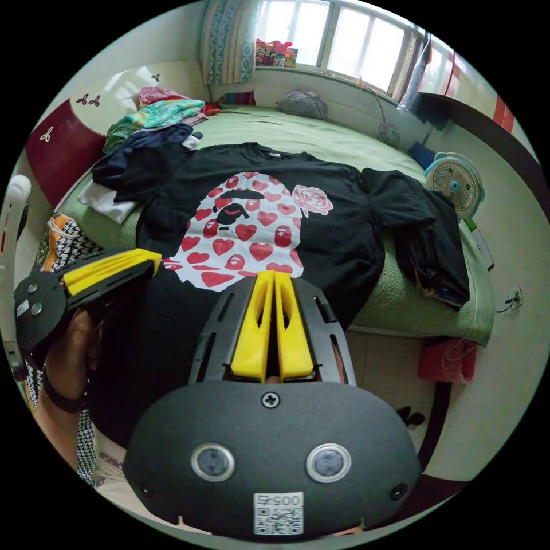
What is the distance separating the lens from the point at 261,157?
39.3 centimetres

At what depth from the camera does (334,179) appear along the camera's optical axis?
36.8 centimetres

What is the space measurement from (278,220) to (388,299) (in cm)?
26.1

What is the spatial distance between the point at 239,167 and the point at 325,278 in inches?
14.19

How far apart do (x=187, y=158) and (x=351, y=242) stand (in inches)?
19.83

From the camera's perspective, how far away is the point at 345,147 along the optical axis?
21.47 inches

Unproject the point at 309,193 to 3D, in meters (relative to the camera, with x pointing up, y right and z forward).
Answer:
(0.197, 0.076, 0.337)

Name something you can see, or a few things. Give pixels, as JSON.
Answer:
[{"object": "red box", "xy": [447, 358]}]

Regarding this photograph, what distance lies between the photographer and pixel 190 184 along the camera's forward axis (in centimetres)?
32.0

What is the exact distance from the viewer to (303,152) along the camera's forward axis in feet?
1.386

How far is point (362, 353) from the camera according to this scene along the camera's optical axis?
0.640m

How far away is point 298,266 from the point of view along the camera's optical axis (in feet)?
0.838

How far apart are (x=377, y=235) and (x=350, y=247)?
0.075 m

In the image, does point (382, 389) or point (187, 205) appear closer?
point (187, 205)

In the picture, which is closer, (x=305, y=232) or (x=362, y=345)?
(x=305, y=232)

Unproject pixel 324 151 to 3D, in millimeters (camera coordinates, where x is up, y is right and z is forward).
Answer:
(466, 175, 463)

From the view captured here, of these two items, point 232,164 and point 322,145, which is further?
point 322,145

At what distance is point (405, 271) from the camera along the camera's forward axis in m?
0.259
